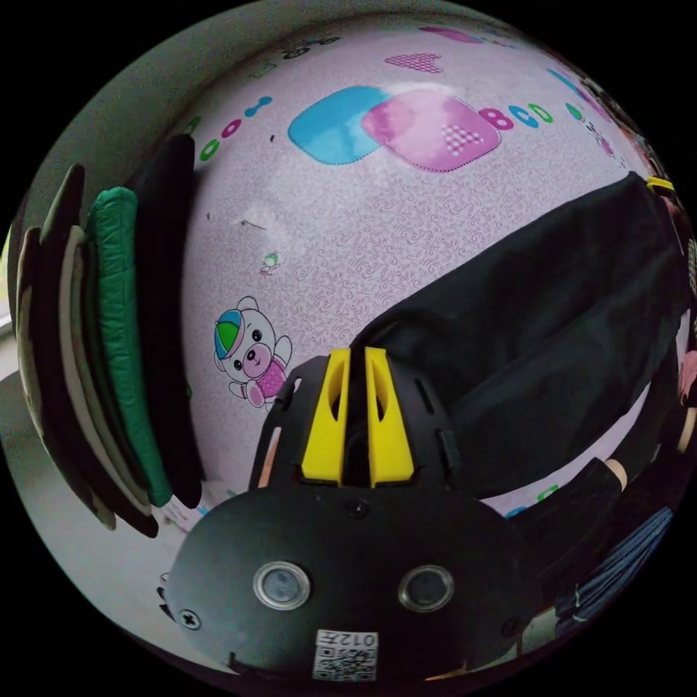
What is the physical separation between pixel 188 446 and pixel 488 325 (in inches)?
16.28

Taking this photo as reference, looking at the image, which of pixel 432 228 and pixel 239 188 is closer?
pixel 432 228

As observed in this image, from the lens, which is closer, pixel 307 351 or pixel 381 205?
pixel 381 205

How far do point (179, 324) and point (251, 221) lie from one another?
0.523 ft

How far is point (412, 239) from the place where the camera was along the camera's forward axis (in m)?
0.131

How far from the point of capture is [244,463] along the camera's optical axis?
0.756 feet

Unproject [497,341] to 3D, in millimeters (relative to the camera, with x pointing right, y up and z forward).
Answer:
(115, 9, 134)

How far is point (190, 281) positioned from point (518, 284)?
325mm

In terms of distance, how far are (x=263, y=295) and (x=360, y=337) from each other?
9.5cm

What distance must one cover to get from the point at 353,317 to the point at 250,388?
130 millimetres

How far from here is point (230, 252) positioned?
16.6 cm

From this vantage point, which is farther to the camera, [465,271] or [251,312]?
[251,312]

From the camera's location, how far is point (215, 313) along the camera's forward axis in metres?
0.185

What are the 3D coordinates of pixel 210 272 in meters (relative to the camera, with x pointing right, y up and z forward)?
(-0.149, 0.086, 0.177)

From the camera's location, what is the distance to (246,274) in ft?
0.548

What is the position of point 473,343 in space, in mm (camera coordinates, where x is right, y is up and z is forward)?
(94, 8, 138)

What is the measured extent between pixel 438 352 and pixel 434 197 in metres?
0.120

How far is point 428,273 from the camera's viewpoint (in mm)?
134

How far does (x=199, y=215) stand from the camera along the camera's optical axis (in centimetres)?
16.5

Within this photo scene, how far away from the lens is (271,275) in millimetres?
162

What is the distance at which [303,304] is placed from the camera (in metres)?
0.161
